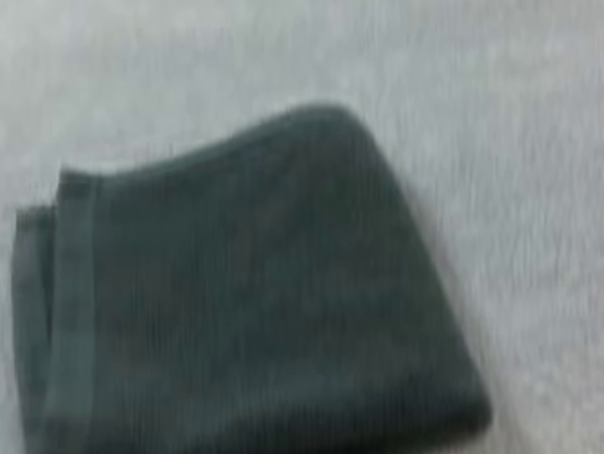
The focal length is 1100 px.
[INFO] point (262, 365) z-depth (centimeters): 33.4
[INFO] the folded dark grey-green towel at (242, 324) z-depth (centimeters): 34.7
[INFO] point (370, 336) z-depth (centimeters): 33.4
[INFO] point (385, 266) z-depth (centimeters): 35.7
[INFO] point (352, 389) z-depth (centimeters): 32.1
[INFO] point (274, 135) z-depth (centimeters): 40.0
